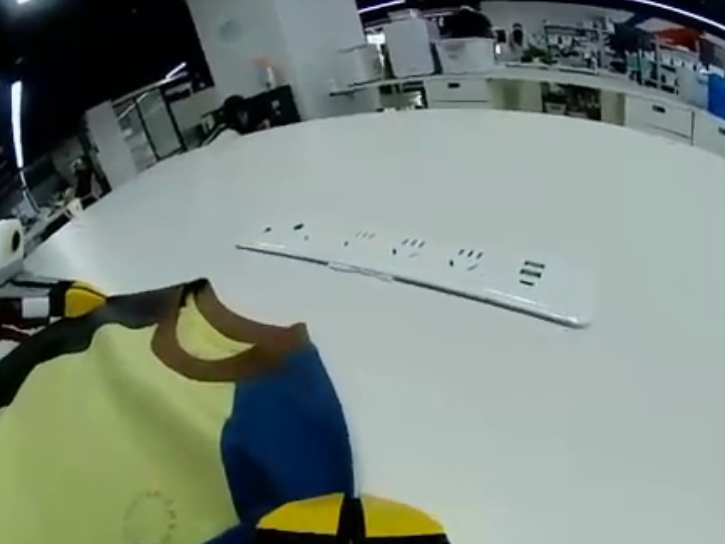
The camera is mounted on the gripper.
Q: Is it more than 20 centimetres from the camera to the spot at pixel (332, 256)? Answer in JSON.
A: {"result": true}
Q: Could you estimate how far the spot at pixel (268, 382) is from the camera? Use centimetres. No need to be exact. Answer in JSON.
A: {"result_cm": 16}
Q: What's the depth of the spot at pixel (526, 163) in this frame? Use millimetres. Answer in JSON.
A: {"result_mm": 368}
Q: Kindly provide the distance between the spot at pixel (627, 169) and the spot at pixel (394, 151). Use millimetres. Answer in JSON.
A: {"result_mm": 316}
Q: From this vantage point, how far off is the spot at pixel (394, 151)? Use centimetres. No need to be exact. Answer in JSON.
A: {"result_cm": 49}
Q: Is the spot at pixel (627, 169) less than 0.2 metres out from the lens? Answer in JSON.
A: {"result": false}
